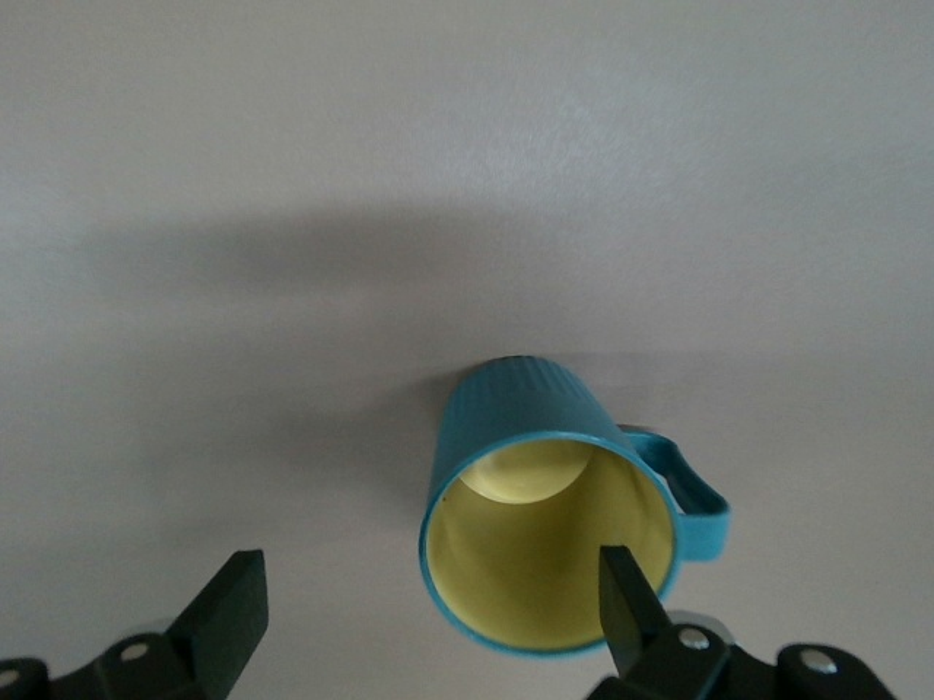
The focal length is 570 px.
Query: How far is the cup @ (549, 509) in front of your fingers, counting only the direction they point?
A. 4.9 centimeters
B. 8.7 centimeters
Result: B.
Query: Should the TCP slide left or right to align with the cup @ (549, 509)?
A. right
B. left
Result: A.
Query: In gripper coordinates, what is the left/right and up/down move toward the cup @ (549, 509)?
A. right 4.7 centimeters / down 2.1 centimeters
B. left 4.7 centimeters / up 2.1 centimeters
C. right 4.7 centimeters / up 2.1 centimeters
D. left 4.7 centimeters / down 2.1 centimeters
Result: A.
